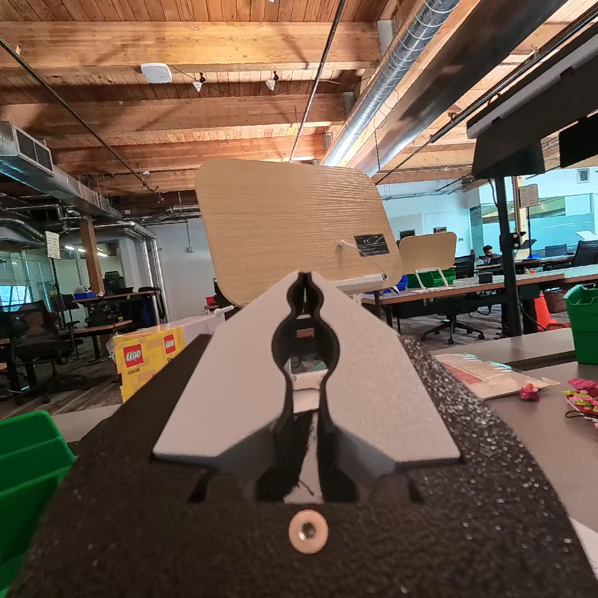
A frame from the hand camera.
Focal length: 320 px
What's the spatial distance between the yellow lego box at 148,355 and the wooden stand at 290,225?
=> Approx. 279 millimeters.
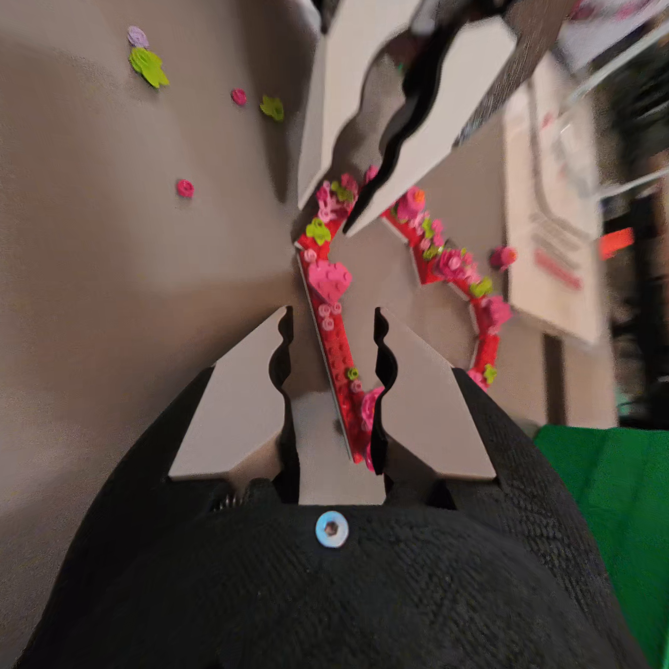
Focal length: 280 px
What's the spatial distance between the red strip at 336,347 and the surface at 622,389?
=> Approx. 3368 millimeters.
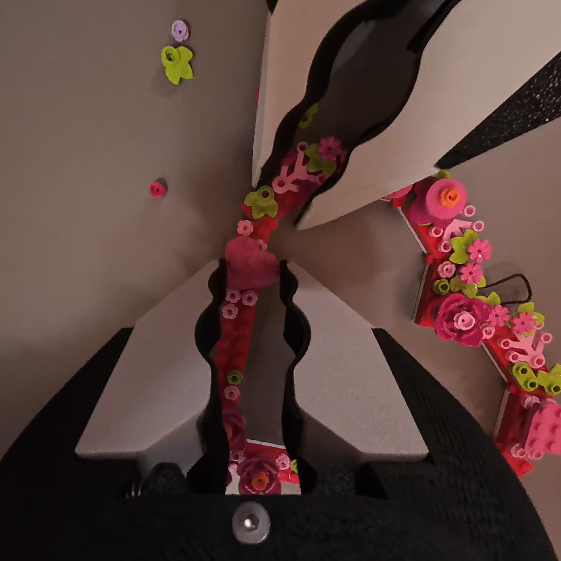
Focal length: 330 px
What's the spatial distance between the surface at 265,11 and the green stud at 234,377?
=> Approx. 171 millimeters.
